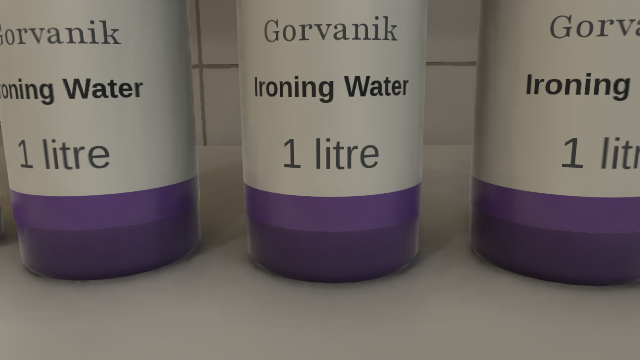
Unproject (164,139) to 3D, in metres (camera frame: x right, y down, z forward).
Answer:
(-0.069, -0.018, 0.219)

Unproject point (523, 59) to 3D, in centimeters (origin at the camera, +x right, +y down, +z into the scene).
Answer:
(8.2, -4.8, 19.9)

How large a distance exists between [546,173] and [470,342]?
79mm

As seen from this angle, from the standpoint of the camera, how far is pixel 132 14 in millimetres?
201

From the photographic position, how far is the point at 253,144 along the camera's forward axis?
0.212 m

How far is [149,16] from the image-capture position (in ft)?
0.677

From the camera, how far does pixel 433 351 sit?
15.7 cm

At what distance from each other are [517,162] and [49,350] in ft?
0.613

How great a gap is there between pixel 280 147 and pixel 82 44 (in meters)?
0.087

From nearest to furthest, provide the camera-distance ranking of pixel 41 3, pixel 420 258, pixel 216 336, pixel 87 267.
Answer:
1. pixel 216 336
2. pixel 41 3
3. pixel 87 267
4. pixel 420 258

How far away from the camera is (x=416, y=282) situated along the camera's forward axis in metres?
0.210

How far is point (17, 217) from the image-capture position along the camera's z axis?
218mm

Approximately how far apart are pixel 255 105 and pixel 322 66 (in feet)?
0.115

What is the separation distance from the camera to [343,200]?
20.0 cm

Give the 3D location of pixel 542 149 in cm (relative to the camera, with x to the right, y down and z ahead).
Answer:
(8.9, -1.2, 19.9)

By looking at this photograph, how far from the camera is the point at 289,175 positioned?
0.662ft

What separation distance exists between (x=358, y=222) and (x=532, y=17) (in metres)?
0.106

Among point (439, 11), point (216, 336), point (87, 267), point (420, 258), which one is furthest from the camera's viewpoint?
point (439, 11)

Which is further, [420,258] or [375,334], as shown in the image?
[420,258]

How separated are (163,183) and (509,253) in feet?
0.510

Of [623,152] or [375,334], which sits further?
[623,152]

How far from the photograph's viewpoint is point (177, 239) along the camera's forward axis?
0.233 meters

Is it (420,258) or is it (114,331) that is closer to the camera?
(114,331)
